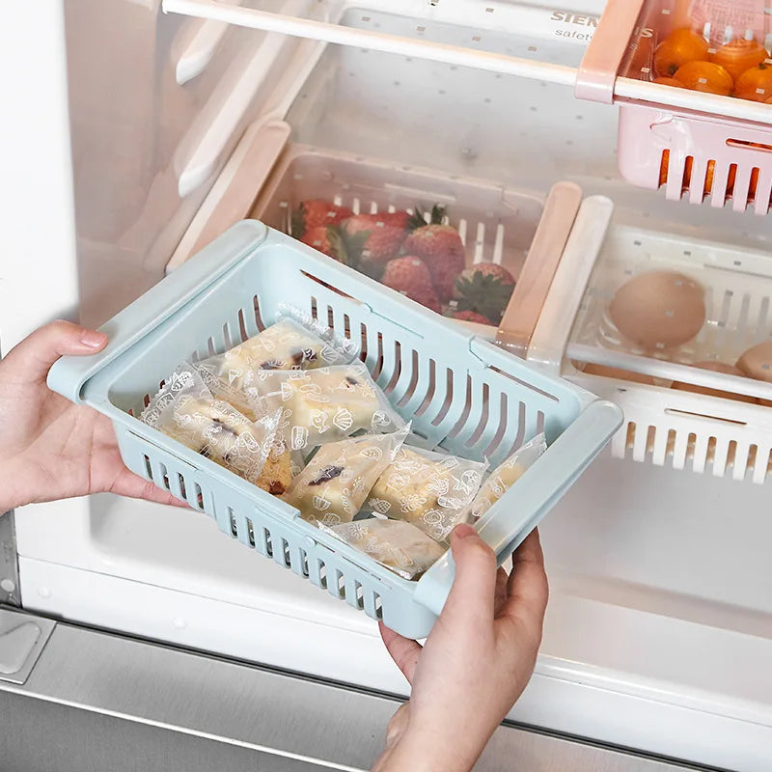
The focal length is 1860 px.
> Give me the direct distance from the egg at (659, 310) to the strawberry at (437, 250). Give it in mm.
136 millimeters
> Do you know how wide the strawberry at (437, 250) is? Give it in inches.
1.3 inches
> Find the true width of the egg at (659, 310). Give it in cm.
4.4 centimeters
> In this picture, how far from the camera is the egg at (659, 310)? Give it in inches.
42.1 inches
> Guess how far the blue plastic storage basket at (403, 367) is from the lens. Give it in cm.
96.8 centimeters
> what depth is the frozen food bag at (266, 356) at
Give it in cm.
96.4 centimeters
